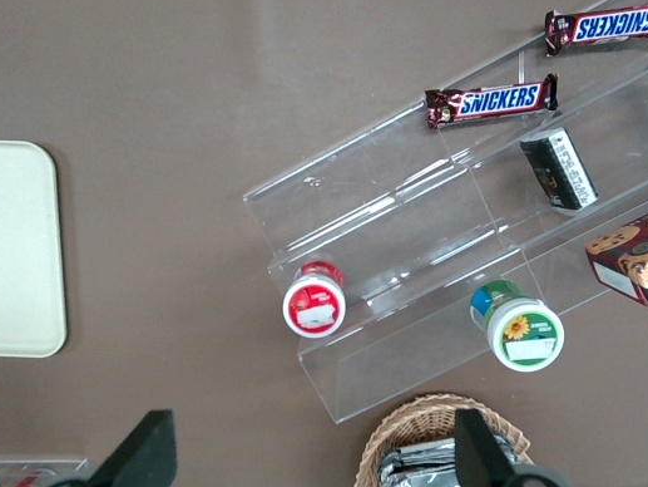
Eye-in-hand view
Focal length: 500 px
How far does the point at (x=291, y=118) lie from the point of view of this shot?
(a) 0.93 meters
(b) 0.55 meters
b
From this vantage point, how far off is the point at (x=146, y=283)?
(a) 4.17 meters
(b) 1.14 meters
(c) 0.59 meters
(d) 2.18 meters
c
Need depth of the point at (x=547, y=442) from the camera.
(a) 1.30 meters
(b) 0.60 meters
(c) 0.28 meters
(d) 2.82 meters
b
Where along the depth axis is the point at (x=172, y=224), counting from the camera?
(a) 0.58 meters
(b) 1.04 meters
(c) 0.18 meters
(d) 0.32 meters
a
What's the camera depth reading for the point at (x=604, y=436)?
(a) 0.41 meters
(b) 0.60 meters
b
